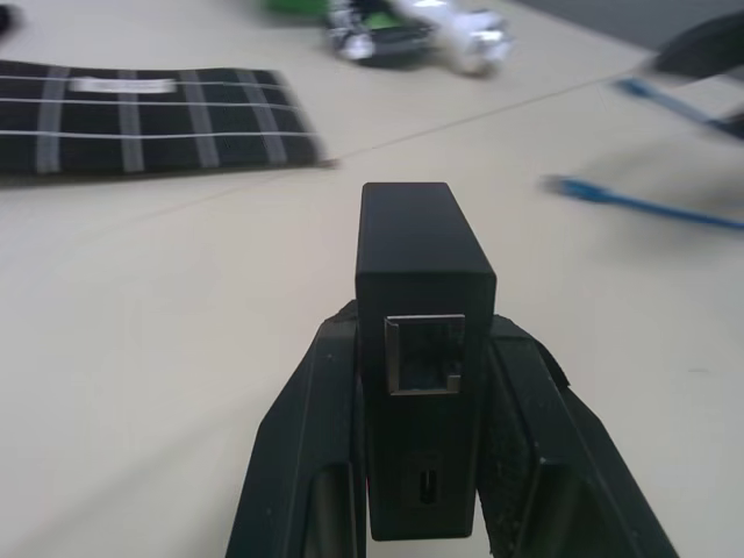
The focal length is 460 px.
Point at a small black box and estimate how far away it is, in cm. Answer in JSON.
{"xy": [421, 350], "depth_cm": 6.9}
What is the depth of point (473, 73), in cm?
44.1
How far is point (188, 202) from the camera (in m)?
0.25
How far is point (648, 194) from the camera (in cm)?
31.1
